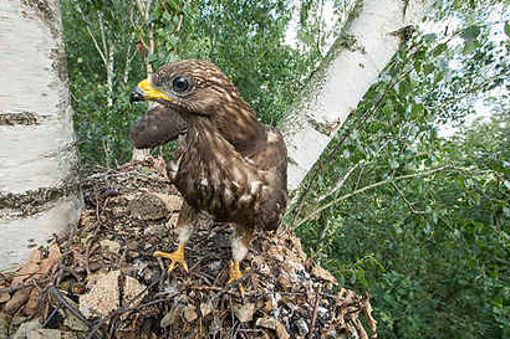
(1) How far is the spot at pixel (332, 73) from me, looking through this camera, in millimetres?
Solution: It's about 525 millimetres away.
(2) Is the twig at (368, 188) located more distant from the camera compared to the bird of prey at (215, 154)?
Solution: yep
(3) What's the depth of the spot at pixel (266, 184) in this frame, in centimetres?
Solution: Looks like 48.2 centimetres.
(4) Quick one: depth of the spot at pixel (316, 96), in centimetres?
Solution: It's 53.6 centimetres away.
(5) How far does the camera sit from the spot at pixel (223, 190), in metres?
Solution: 0.456 metres, roughly.
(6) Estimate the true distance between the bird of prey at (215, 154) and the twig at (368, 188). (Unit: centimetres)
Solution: Roughly 55.3 centimetres.
